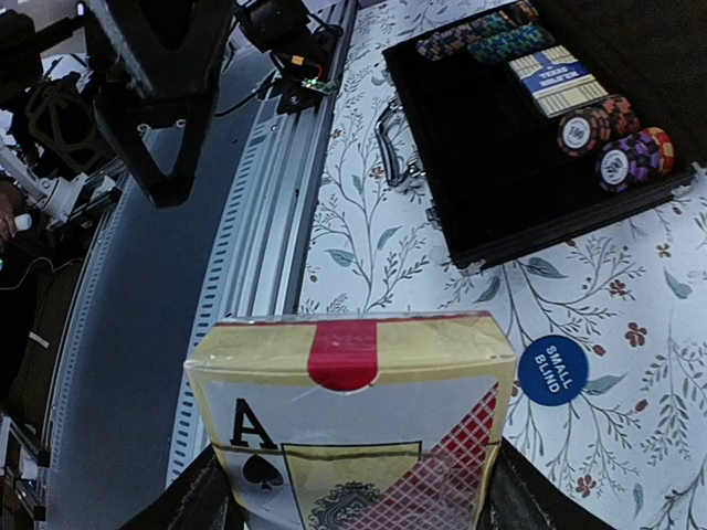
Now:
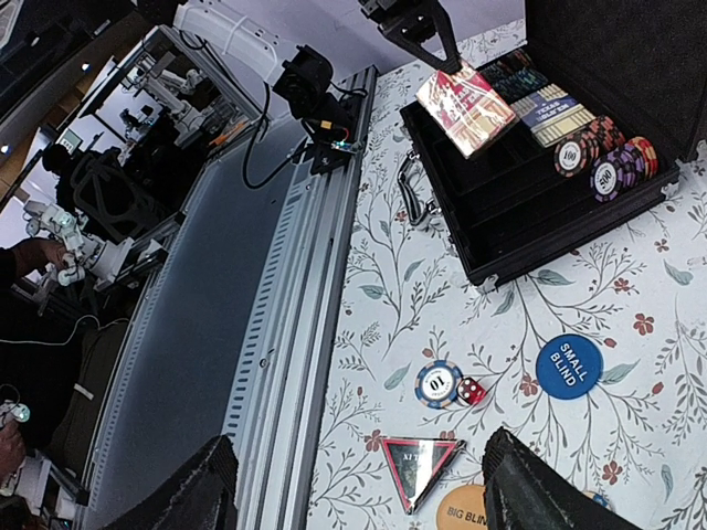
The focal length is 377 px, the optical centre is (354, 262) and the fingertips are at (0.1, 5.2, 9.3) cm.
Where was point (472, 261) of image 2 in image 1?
[458, 242]
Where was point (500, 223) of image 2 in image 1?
[492, 199]
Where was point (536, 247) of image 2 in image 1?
[530, 235]
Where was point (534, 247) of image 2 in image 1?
[528, 235]
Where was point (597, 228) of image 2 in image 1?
[598, 220]
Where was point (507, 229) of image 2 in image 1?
[499, 207]
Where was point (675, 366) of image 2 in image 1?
[662, 384]
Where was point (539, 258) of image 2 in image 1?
[532, 246]
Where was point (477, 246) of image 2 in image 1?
[465, 225]
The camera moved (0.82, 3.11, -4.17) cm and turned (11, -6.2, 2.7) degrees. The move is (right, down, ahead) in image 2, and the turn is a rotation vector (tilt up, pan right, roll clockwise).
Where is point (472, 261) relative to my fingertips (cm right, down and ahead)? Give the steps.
Match in image 1: (458, 242)
Lens distortion: small
Corrected for the turn = (458, 242) rotated by (-11, 6.2, -2.7) degrees = (505, 309)
Disparity in y = 309 - 261 = 48 px
Pixels from centre = 309 - 262 = 47 px
Depth = (focal length * move down - pixels from centre * move ahead) / disparity = (377 * 3.11 - 47 * (-4.17)) / 48 = (1172.47 - (-195.99)) / 48 = 1368.46 / 48 = 28.5 cm
Right of the camera ≈ 9.2 cm
Down from the camera ≈ -0.1 cm
From the fingertips = (right, down, depth) - fingertips = (9.2, -0.1, 28.5) - (0.1, 5.2, 9.3) = (9.1, -5.3, 19.2) cm
If I closed now, would that point be between the fingertips? no
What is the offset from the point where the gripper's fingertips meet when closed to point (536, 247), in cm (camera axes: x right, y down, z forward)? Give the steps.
Match in image 1: (530, 235)
Lens distortion: noticeable, but triangulation still works here
Corrected for the turn = (530, 235) rotated by (-11, 6.2, -2.7) degrees = (583, 298)
Disparity in y = 298 - 247 = 51 px
Pixels from centre = 298 - 262 = 36 px
Depth = (focal length * move down - pixels from centre * move ahead) / disparity = (377 * 3.11 - 36 * (-4.17)) / 51 = (1172.47 - (-150.12)) / 51 = 1322.59 / 51 = 25.9 cm
Right of the camera ≈ 13.5 cm
Down from the camera ≈ -1.1 cm
From the fingertips = (right, down, depth) - fingertips = (13.5, -1.1, 25.9) - (0.1, 5.2, 9.3) = (13.4, -6.3, 16.6) cm
If I closed now, would that point be between the fingertips? no
